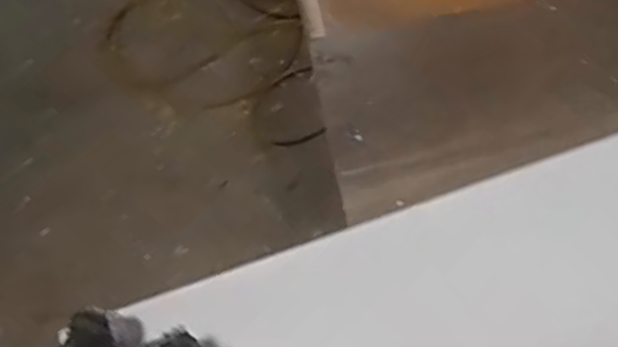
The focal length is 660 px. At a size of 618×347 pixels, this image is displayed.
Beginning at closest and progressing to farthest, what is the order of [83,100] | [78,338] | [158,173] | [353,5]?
[78,338]
[353,5]
[158,173]
[83,100]

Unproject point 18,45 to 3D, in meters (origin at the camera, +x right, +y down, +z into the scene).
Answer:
(-0.645, -0.309, 1.743)

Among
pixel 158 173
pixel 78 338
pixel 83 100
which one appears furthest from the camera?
pixel 83 100

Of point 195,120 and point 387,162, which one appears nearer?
point 387,162

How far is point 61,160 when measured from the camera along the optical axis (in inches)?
61.30

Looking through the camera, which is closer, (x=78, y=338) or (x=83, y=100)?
(x=78, y=338)

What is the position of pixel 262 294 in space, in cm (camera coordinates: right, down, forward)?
(-1.8, 5.4, 32.3)

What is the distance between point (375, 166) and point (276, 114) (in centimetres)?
104.5

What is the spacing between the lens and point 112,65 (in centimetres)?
169.4

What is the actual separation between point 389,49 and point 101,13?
53.28 inches

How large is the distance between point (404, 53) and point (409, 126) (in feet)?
0.23

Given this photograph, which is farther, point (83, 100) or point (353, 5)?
point (83, 100)

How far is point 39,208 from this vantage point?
4.931 ft

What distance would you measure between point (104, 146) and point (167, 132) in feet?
0.44

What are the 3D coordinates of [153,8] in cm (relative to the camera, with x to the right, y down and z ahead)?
(-35.6, -40.5, 171.3)

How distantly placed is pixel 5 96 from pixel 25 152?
0.17m

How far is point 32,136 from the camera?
1697 mm

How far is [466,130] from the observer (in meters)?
0.48

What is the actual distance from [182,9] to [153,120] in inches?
12.59

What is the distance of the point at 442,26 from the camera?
54.1 cm

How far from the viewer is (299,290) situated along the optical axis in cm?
32.1

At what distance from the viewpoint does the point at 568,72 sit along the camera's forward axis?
0.50m

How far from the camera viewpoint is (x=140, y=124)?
157.6cm
